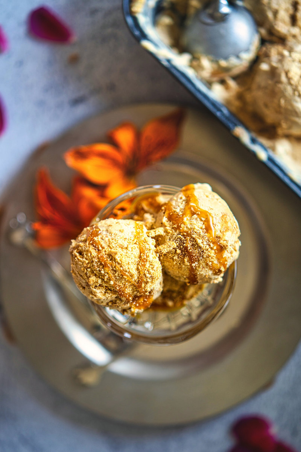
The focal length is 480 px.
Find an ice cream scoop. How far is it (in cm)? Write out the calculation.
Pixel: (197, 235)
Edges: (195, 183), (199, 283)
Apparent size = sqrt((199 - 195)^2 + (283 - 183)^2) = 100 px
Physical size ≈ 5.0 cm
Depth = focal length * physical size / apparent size = 480 * 5.0 / 100 = 24.0 cm
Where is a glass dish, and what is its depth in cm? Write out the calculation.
Pixel: (166, 318)
Edges: (128, 191), (181, 341)
Apparent size = sqrt((181 - 128)^2 + (341 - 191)^2) = 159 px
Physical size ≈ 9.3 cm
Depth = focal length * physical size / apparent size = 480 * 9.3 / 159 = 28.1 cm
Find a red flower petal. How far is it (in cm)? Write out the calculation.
Pixel: (160, 138)
Edges: (137, 168), (181, 108)
Apparent size = sqrt((181 - 137)^2 + (168 - 108)^2) = 74 px
Physical size ≈ 5.2 cm
Depth = focal length * physical size / apparent size = 480 * 5.2 / 74 = 33.7 cm
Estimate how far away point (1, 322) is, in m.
0.357
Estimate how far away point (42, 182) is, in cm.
33.8
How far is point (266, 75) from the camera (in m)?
0.298
